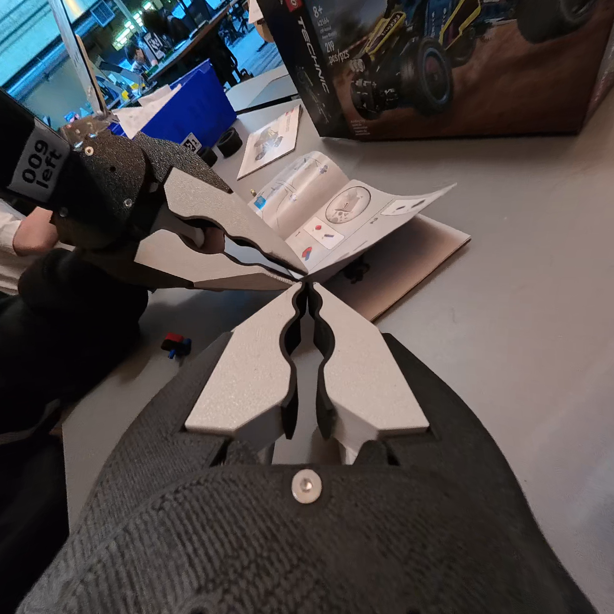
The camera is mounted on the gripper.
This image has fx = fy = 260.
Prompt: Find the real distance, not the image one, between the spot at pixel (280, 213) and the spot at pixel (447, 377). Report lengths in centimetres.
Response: approx. 20.1 cm

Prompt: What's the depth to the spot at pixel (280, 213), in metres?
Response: approx. 0.254 m

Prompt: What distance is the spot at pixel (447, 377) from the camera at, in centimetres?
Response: approx. 13.4 cm

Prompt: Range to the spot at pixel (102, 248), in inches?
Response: approx. 6.1 in

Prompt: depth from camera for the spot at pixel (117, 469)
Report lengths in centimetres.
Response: approx. 5.6 cm

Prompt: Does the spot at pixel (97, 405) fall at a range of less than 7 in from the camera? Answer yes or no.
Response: no

